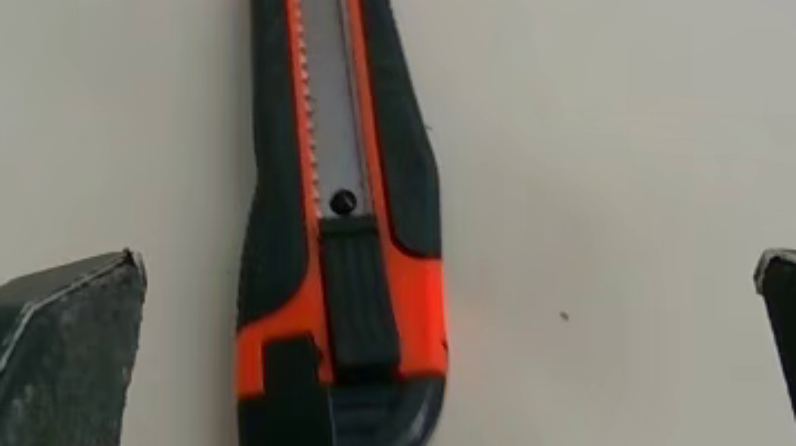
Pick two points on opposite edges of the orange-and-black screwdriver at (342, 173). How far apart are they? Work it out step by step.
True size ≈ 3.7 cm
Endpoints: (257, 173), (435, 173)
Size in pixels = 435 - 257 = 178 px
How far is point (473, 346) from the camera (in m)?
0.17
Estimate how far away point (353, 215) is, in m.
0.18
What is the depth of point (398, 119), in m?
0.19
